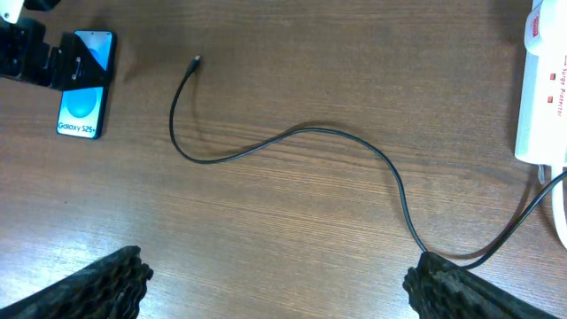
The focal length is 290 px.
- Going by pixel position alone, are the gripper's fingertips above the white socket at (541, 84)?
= no
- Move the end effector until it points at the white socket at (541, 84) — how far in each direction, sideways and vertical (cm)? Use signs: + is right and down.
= 25.3, -2.1
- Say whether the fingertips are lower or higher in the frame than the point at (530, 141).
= lower
